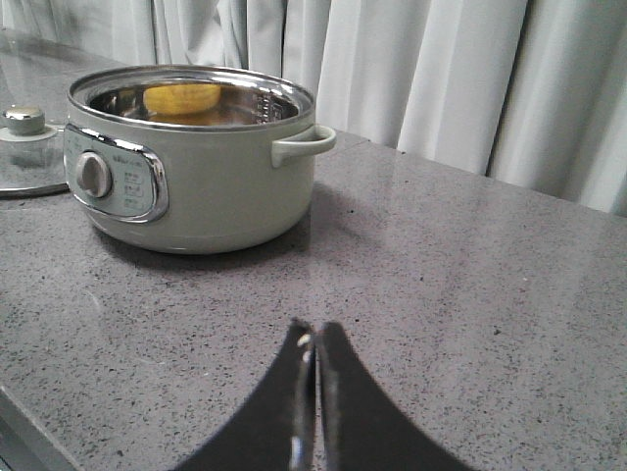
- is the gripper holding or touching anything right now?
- no, i can't see the gripper holding or touching anything.
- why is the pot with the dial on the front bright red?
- it isn't red, it's a pale greenish grey.
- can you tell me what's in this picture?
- a pale greenish-grey pot with a dial on its front and something orange-yellow inside sits on a speckled grey surface, with a lid to its left and a pale ribbed or curtain-like backdrop behind.
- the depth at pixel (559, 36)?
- 0.604 meters.
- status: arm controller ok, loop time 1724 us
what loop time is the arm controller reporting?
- it's reporting a loop time of 1724 us.
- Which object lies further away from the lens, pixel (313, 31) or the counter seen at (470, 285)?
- Pixel (313, 31).
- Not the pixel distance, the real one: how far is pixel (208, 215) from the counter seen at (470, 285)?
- 0.256 meters.
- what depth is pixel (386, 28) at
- 0.738 meters.
